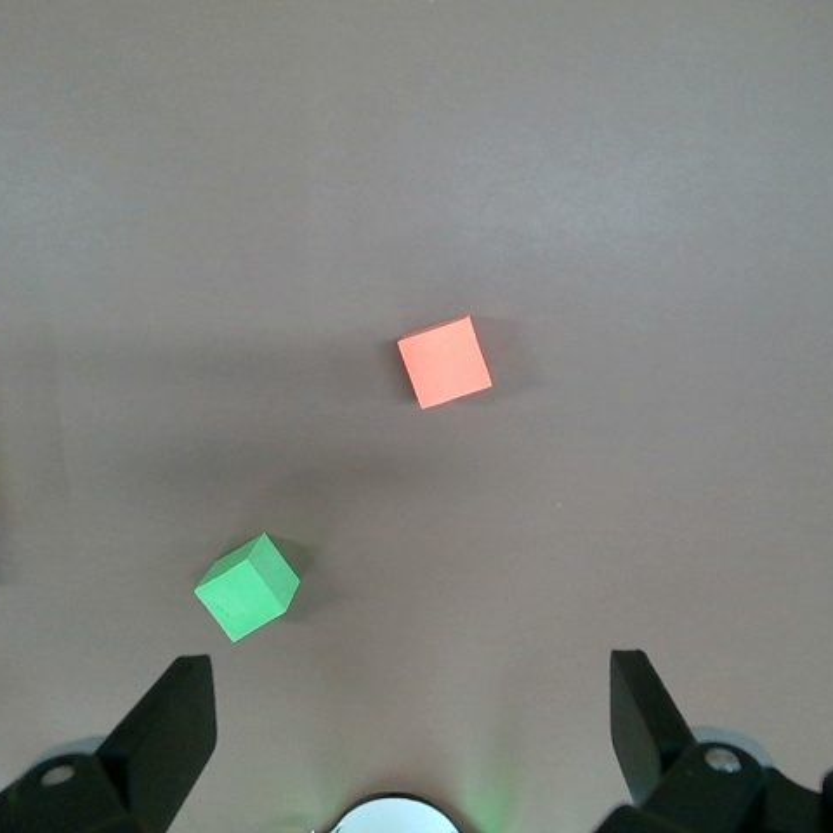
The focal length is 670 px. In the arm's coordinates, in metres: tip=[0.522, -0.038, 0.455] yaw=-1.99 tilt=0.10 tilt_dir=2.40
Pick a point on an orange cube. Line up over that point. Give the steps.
Orange cube: pixel (443, 356)
Spot straight below the gripper: (454, 388)
Gap right in the picture ≈ -0.009 m
Gap up in the picture ≈ 0.027 m
Picture right, in the arm's axes = (cos(yaw), sin(yaw)) = (cos(-1.99), sin(-1.99)) = (-0.407, -0.913)
Picture up, in the arm's axes = (-sin(yaw), cos(yaw)) = (0.913, -0.407)
Move = gap right × picture right + gap up × picture up = -0.009 × (-0.407, -0.913) + 0.027 × (0.913, -0.407) = (0.028, -0.003) m
New position = tip + move = (0.522, -0.038) + (0.028, -0.003) = (0.550, -0.041) m
Length of the move = √(0.028² + (-0.003)²) = 0.028 m
Lined up already (within 0.02 m)? 0.028 ≥ 0.02, so no
